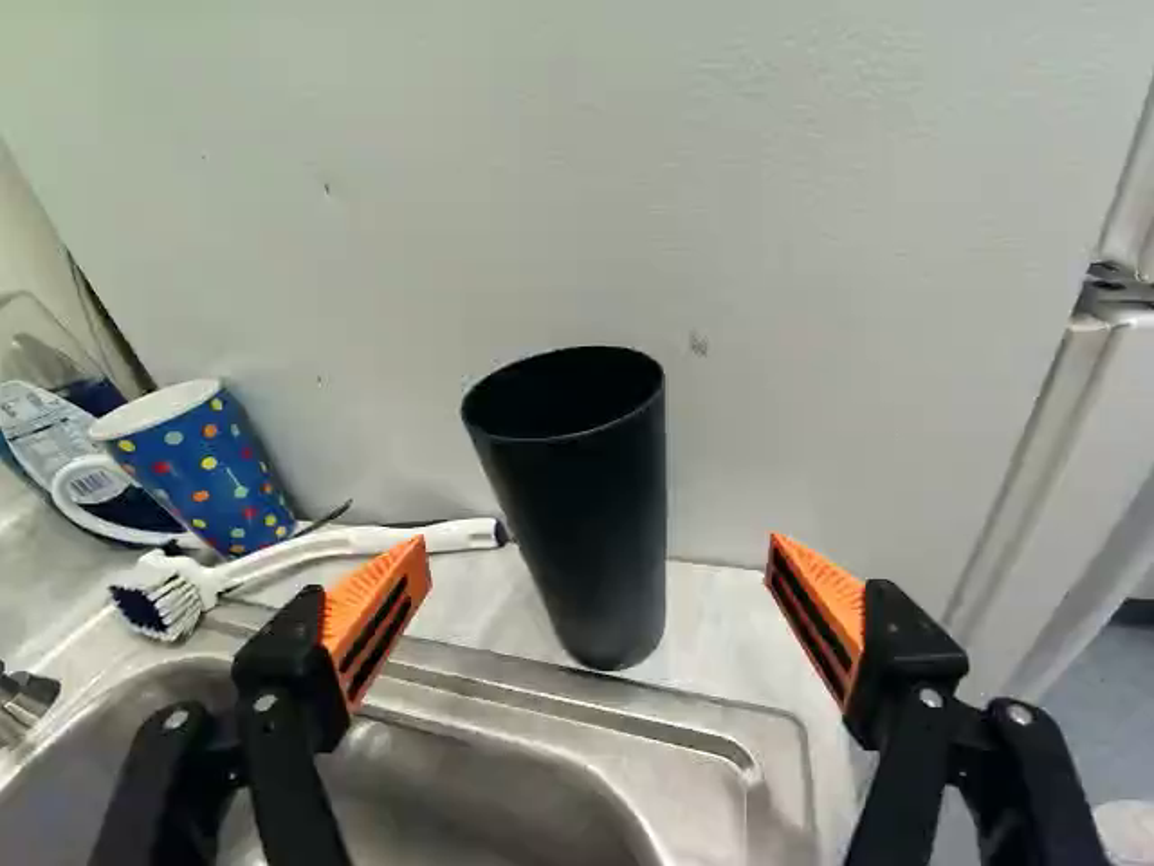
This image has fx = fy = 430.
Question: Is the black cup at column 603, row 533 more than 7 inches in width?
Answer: No.

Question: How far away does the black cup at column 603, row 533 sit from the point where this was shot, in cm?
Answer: 18.4 centimetres.

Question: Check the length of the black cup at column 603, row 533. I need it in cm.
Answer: 16.8 centimetres.

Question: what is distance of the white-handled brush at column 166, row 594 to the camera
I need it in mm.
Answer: 298 millimetres.

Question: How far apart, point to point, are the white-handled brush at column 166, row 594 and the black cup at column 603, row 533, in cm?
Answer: 33.4 centimetres.

